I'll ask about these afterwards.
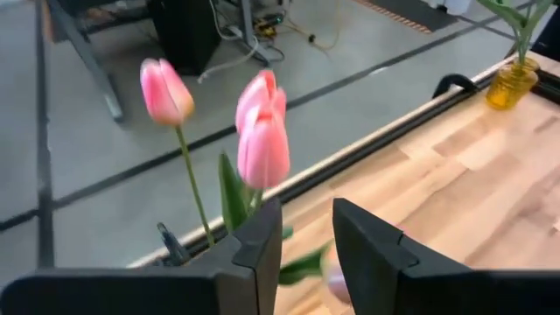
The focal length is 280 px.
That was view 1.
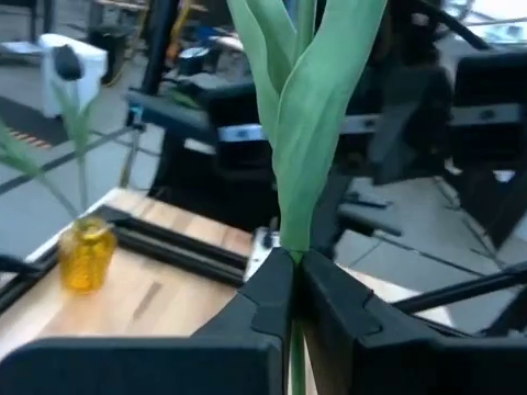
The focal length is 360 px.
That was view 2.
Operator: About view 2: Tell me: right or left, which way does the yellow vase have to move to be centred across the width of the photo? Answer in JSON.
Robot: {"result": "right"}
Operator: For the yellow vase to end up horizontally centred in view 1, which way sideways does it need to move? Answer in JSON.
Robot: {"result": "left"}
